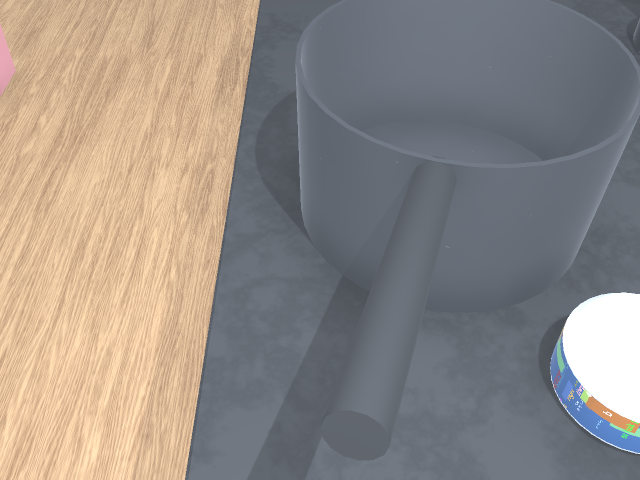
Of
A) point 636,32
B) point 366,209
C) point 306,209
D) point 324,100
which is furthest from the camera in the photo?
point 636,32

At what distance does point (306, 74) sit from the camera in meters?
0.439

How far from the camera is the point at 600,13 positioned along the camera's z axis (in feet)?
2.264

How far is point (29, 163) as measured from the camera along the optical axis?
159.3 cm

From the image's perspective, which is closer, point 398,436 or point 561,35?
point 398,436

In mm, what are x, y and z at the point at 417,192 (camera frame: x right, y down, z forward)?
(44, -22, 317)

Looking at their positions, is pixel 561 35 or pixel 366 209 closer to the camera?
pixel 366 209

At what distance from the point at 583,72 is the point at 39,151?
4.696 feet

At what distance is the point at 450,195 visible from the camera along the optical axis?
0.327 meters

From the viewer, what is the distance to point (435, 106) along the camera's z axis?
54.3 centimetres

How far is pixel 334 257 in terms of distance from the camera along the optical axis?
43.8cm

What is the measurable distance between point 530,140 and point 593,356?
213mm

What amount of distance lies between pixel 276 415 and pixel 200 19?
1.890m

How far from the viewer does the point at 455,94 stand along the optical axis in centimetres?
53.4

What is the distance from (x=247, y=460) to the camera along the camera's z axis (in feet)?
1.155

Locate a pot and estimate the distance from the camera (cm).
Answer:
(455,110), 54.3 cm

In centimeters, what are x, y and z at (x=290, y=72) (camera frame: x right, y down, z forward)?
(-2.6, -14.5, 60.5)

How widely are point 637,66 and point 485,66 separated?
12.6 centimetres
